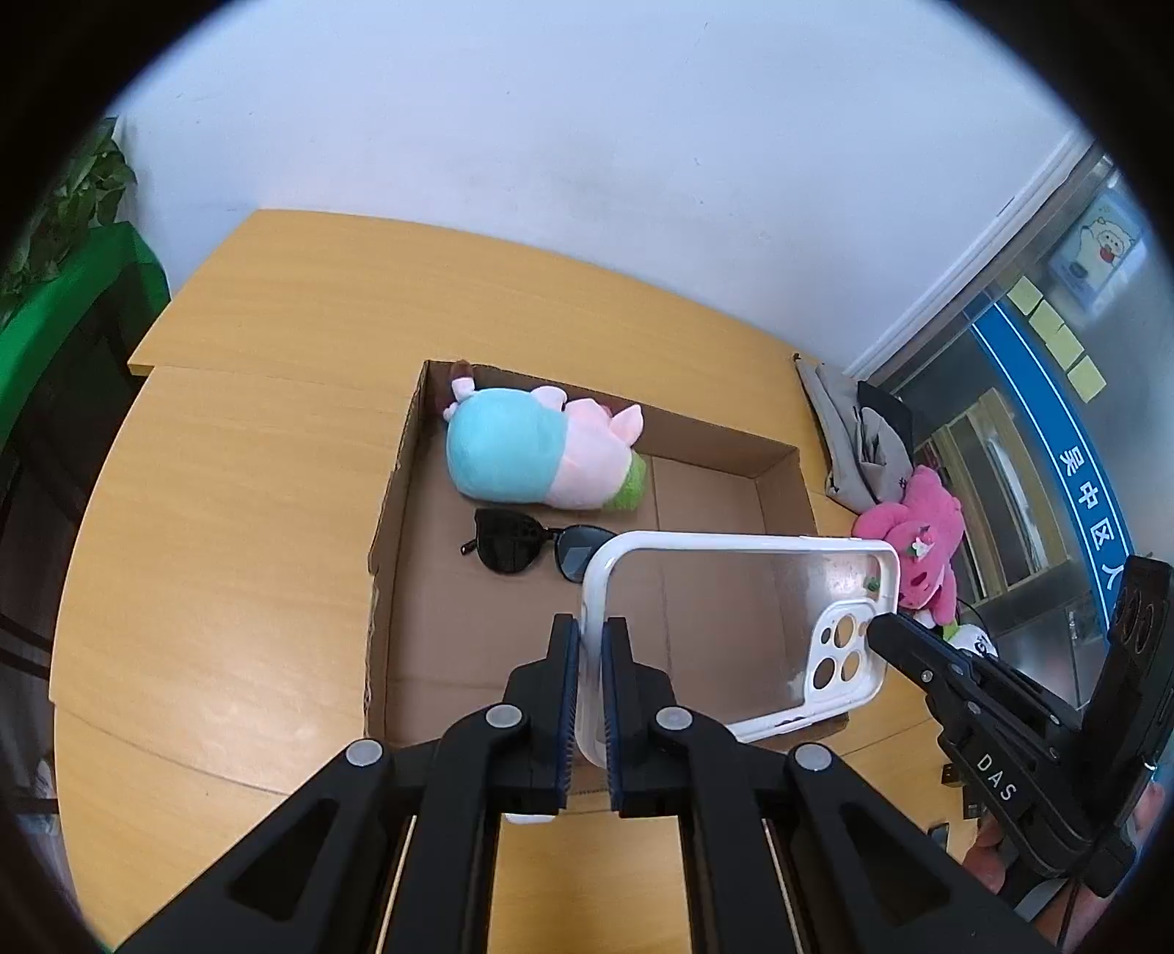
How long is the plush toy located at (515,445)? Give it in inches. Around 6.7 inches
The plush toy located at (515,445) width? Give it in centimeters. Around 10.3 centimeters
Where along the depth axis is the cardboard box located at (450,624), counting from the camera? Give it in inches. Around 13.8 inches
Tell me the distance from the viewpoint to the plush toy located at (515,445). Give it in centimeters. Around 35.3 centimeters
